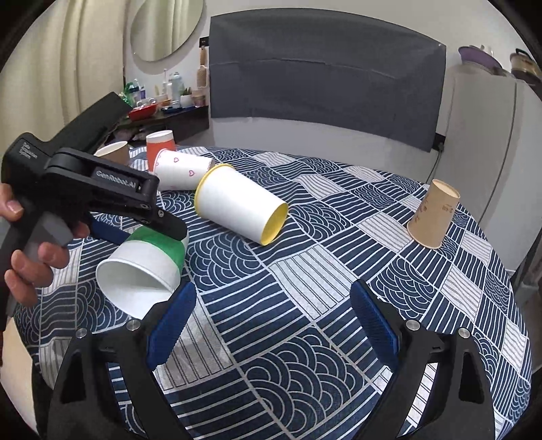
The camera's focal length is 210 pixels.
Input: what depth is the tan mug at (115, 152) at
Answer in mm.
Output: Around 351 millimeters
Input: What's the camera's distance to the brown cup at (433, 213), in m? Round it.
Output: Around 0.22 meters
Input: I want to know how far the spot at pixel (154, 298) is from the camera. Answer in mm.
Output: Around 158 millimeters
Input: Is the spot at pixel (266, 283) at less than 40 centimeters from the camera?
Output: Yes
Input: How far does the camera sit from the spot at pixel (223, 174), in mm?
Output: Around 229 millimeters
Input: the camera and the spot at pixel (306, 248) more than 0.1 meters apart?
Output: Yes
